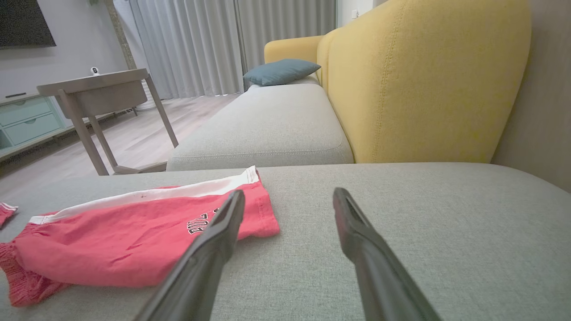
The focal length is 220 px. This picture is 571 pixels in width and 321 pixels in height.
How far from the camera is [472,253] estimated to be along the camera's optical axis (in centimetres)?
22.0

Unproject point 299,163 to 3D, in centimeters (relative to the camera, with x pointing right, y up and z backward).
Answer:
(3.8, 4.0, -59.8)

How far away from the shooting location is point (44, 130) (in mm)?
1789

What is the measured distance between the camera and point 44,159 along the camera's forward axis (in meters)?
1.761

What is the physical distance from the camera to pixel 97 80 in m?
0.866

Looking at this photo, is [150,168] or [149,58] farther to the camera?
[149,58]

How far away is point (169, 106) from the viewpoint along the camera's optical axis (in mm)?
3216

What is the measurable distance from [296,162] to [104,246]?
44.6 centimetres

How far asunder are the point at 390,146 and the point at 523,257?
34.0 centimetres

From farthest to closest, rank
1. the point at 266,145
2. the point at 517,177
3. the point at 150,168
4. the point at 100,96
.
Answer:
the point at 150,168 > the point at 100,96 > the point at 266,145 > the point at 517,177

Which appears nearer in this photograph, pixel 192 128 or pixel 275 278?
pixel 275 278

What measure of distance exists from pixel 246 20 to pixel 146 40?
5.426 ft

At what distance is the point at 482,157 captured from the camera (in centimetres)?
50.6

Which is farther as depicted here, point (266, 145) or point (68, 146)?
point (68, 146)

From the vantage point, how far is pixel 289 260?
0.229 metres

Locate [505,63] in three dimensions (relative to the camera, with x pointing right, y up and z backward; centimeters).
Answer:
(42.4, 22.2, -40.0)

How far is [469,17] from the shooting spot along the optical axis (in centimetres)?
37.5

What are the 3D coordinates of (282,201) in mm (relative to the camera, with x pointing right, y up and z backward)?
(-5, -33, -319)

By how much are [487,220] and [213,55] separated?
4026mm

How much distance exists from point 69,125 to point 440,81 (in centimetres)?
285.1

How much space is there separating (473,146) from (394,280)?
1.943 ft

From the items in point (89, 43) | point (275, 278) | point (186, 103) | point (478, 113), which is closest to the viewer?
point (275, 278)

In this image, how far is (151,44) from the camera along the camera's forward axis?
344.2 cm
